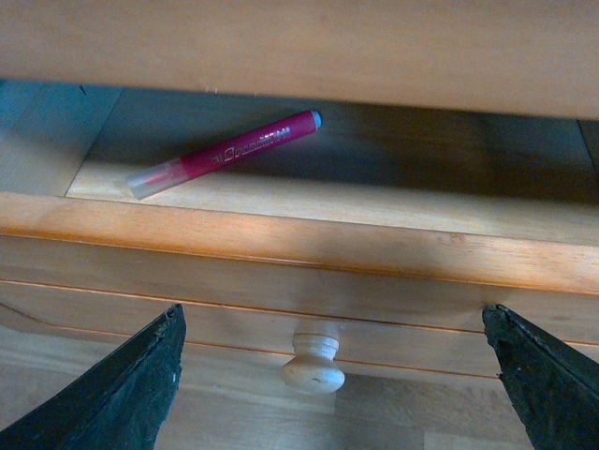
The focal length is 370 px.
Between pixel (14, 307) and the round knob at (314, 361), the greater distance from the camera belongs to pixel (14, 307).
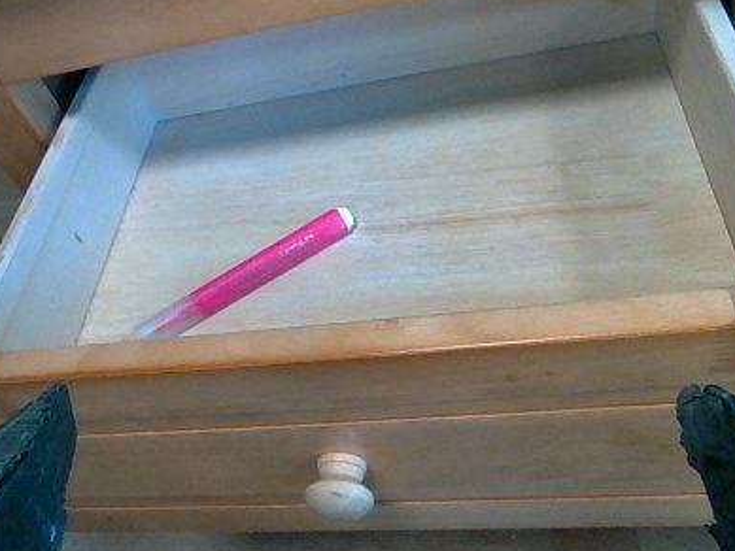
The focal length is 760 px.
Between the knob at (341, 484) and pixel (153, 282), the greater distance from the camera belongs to pixel (153, 282).
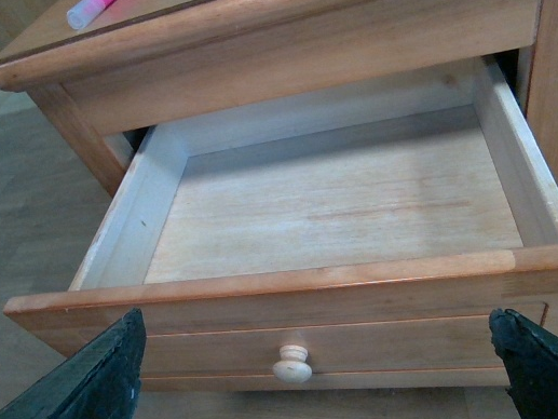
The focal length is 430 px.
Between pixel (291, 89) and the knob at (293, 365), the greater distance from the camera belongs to pixel (291, 89).
